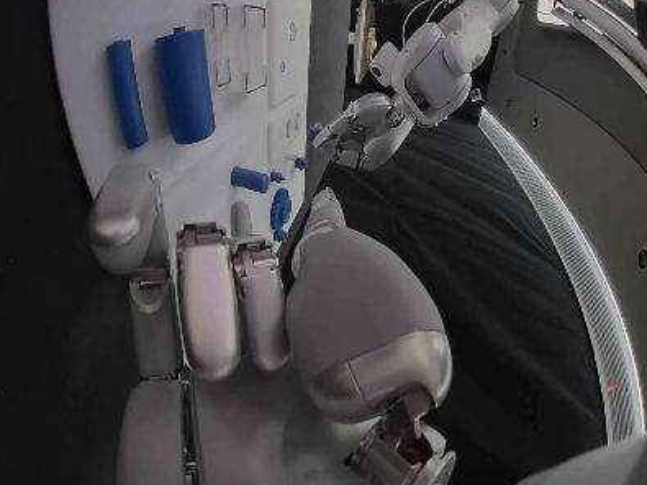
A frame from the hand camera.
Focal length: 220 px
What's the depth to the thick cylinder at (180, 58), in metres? I'd estimate 0.106 m.
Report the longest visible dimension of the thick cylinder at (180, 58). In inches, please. It measures roughly 2.3 in.
